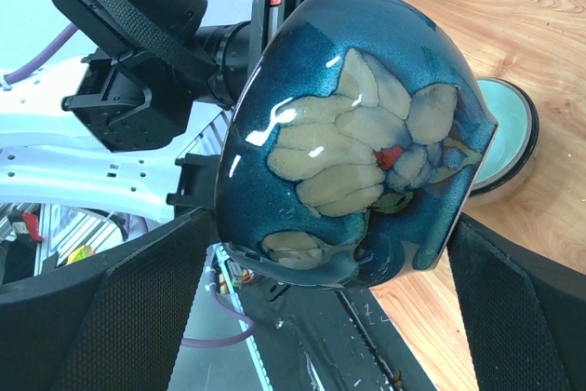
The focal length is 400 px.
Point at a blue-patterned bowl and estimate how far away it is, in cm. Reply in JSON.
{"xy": [361, 132], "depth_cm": 11.1}
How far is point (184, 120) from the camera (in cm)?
30.7
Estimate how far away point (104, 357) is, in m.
0.084
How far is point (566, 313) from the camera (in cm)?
6.8
